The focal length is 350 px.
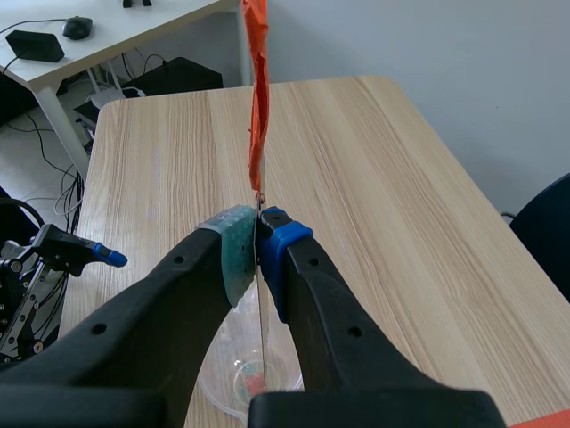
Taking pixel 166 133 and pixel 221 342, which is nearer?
pixel 221 342

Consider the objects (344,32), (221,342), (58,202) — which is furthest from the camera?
(58,202)

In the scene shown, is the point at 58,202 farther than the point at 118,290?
Yes

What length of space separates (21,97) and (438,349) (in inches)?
85.71

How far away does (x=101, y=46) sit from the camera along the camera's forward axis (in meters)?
0.817

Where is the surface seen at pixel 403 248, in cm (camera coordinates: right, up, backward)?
(15.6, -5.0, -47.9)

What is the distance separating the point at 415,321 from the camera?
41.2 centimetres

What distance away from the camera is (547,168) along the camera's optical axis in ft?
2.987

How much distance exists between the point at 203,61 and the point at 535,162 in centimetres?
131.3

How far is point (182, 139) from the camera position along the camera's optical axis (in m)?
0.610

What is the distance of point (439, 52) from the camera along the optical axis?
3.085ft

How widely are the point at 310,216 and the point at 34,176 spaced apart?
157.7 cm

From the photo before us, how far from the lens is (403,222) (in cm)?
50.9

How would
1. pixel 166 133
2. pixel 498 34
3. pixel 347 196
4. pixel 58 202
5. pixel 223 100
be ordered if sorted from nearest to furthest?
pixel 347 196 < pixel 166 133 < pixel 223 100 < pixel 498 34 < pixel 58 202

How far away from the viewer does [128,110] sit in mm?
661

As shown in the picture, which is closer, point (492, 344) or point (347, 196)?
point (492, 344)

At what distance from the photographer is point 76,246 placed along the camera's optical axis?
343mm

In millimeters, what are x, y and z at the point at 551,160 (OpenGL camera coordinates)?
(679, 133, -894)

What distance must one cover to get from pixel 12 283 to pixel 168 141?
0.341 meters

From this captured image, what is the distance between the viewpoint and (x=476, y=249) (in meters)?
0.482

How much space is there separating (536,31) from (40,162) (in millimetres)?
1914

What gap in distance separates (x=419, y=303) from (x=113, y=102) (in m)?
0.655

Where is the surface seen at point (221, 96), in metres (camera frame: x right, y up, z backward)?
(-0.139, 0.231, -0.696)
